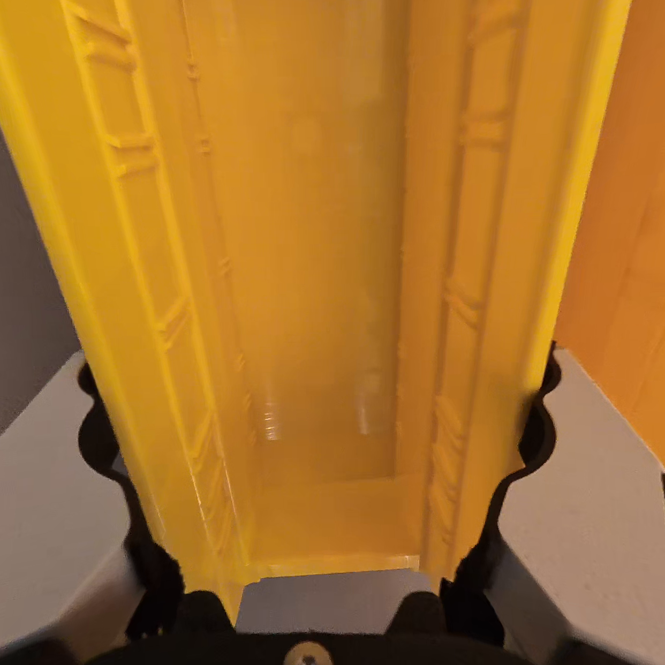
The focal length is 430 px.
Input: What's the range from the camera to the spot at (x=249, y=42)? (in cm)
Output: The spot at (x=249, y=42) sits about 15.6 centimetres away.
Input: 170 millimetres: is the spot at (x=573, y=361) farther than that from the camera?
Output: No
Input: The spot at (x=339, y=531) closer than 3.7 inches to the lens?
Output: No
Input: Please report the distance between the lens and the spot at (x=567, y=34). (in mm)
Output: Its depth is about 85 millimetres.
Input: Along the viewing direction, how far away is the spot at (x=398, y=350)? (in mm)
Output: I'd estimate 205 millimetres.
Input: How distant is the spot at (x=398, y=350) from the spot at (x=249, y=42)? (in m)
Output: They're about 0.133 metres apart.
